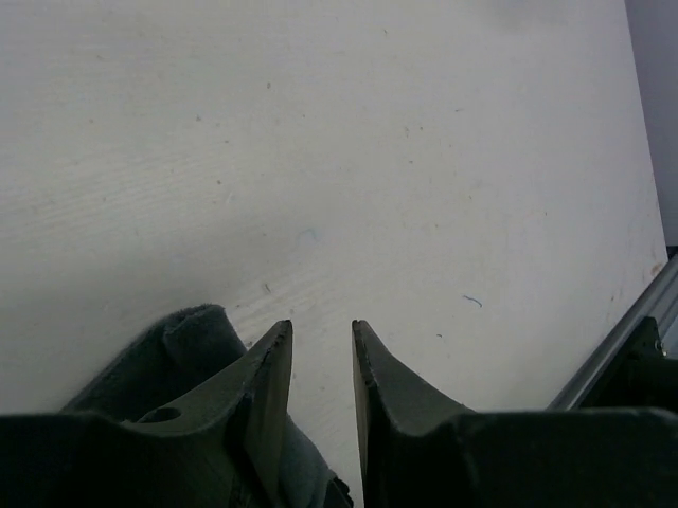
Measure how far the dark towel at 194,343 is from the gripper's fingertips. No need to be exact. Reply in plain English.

The fingertips are 5 cm from the dark towel at 194,343.

